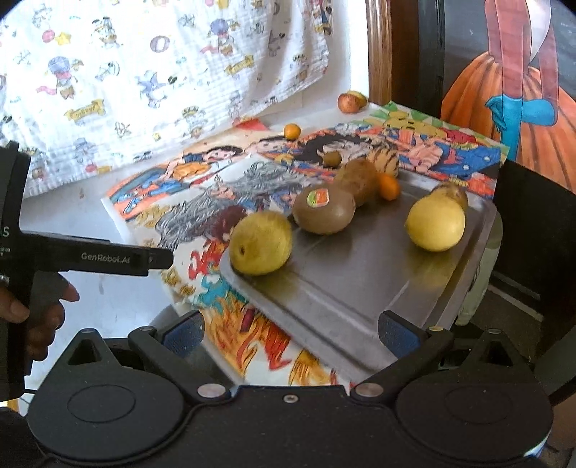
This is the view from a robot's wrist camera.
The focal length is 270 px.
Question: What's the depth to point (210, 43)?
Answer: 36.7 cm

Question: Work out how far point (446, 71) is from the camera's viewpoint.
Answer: 62.7 cm

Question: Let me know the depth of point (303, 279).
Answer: 23.3 cm

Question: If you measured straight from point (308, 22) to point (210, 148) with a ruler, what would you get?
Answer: 39.3 cm

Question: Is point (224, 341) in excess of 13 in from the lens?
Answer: no

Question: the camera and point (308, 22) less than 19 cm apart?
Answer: no

